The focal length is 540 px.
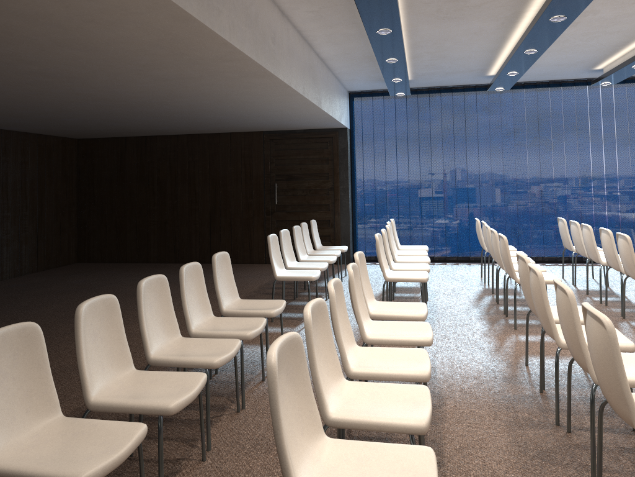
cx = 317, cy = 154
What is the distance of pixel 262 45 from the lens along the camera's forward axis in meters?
4.66

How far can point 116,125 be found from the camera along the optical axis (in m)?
8.70

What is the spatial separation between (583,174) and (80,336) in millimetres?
8795

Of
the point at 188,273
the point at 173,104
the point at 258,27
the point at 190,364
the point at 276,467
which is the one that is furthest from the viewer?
the point at 173,104

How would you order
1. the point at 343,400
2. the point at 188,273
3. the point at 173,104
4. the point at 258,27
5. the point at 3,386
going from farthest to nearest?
the point at 173,104 → the point at 258,27 → the point at 188,273 → the point at 343,400 → the point at 3,386

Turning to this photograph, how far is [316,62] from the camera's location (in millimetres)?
7094

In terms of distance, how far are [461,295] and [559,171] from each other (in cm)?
374

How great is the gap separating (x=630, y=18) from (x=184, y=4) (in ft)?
16.4

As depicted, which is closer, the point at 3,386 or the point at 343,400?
the point at 3,386

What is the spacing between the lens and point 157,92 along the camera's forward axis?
5.83 metres

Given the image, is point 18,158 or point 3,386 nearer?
point 3,386

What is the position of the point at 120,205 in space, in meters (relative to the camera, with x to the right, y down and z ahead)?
(-3.85, 0.99, 10.62)

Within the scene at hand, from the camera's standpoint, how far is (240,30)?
4.09m

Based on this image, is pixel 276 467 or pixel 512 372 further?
pixel 512 372

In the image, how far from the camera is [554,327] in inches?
129

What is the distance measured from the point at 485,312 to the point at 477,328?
28.7 inches

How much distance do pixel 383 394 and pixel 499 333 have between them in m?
3.03

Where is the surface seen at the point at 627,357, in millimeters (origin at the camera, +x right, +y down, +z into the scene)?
(1689, 1103, 2958)

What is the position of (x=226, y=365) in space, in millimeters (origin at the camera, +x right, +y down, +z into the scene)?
(-735, 1704, 4394)

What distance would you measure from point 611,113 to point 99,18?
343 inches

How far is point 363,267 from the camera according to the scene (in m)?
4.44

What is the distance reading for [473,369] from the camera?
4.18m

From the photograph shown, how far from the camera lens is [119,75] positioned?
4895 mm
